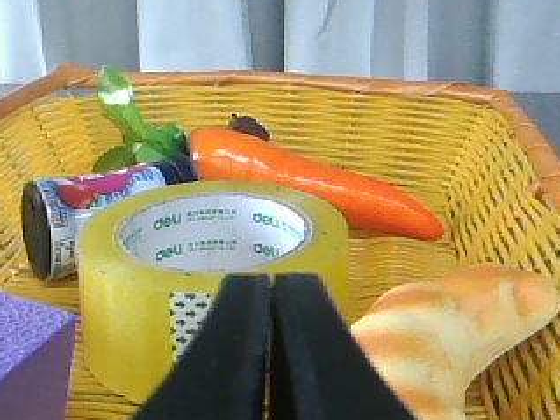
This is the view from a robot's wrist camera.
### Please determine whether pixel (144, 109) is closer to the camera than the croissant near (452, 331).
No.

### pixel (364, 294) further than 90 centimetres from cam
No.

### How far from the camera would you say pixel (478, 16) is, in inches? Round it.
30

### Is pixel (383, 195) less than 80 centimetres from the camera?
Yes.

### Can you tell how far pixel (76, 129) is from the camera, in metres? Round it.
0.52

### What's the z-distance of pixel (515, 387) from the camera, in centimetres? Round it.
31

